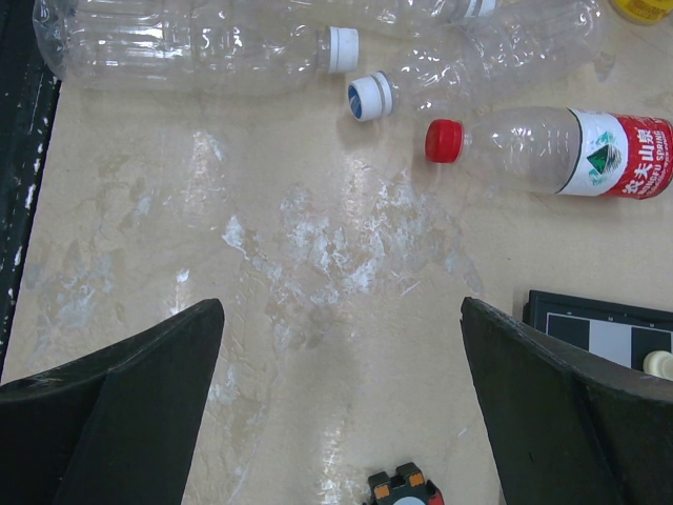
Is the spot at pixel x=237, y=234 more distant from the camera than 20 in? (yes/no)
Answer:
no
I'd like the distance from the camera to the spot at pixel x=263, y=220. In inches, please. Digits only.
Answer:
12
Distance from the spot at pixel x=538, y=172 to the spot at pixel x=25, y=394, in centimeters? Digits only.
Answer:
32
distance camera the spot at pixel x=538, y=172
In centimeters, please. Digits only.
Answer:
30
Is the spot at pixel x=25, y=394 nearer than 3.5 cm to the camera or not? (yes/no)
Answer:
no
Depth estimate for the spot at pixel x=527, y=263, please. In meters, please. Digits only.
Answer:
0.34
